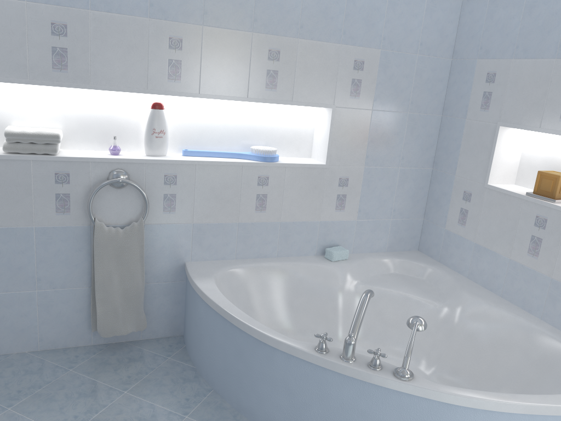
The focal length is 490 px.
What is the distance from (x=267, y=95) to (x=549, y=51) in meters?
1.38

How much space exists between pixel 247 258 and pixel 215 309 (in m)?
0.60

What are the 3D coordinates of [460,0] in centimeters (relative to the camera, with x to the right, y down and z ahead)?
(105, -122, 283)

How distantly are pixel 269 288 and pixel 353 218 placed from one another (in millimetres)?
680

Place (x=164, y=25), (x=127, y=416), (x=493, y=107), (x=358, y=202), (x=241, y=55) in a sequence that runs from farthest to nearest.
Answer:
(x=358, y=202) → (x=493, y=107) → (x=241, y=55) → (x=164, y=25) → (x=127, y=416)

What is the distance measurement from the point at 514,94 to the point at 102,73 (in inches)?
80.2

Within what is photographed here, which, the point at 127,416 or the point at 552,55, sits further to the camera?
the point at 552,55

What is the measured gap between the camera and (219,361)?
2.25 meters

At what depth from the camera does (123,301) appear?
8.22ft

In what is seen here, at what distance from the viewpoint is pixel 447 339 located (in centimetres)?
254

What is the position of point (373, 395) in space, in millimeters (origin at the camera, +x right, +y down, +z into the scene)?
(347, 687, 1805)

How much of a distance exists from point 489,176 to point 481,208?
0.18 meters

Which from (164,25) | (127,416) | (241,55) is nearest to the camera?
(127,416)

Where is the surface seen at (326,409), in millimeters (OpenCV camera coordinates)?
(181, 779, 1900)

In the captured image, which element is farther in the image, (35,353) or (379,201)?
(379,201)

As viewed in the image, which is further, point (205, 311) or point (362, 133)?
point (362, 133)

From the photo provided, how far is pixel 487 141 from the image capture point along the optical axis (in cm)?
266

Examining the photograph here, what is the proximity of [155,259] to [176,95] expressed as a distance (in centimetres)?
86

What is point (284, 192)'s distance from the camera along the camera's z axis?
9.02ft

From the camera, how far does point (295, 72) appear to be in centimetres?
258

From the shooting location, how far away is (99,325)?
246 cm

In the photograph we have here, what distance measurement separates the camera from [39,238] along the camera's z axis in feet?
7.67

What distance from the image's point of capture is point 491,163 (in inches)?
104
